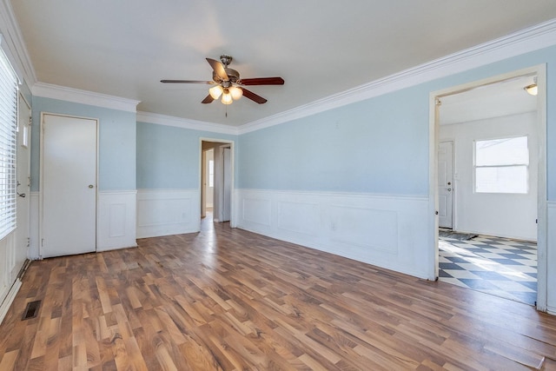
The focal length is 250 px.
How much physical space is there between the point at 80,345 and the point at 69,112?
351cm

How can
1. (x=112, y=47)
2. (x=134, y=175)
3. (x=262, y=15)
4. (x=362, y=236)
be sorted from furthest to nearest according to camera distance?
(x=134, y=175)
(x=362, y=236)
(x=112, y=47)
(x=262, y=15)

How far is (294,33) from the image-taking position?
7.72ft

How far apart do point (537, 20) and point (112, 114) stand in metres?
5.29

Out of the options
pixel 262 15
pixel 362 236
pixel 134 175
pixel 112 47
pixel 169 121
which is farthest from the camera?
pixel 169 121

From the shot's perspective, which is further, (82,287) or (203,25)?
(82,287)

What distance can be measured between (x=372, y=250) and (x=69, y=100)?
194 inches

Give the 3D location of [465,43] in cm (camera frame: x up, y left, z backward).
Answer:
(139, -182, -248)

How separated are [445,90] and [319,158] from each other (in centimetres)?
196

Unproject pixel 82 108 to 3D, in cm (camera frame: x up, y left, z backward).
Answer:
(119, 300, -392)

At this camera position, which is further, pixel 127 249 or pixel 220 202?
pixel 220 202

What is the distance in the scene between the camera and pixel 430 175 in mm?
2938

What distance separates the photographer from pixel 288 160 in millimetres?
4910

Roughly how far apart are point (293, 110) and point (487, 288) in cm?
374

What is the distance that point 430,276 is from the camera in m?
2.92

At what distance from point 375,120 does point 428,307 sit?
232cm

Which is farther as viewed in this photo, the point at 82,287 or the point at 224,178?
the point at 224,178

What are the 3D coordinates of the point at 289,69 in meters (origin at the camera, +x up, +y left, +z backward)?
(1.40, -0.14, -3.07)

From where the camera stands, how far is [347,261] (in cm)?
360

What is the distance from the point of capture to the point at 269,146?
5.38 metres

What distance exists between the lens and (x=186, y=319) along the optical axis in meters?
2.07

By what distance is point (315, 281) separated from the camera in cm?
290

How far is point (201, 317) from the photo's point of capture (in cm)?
210
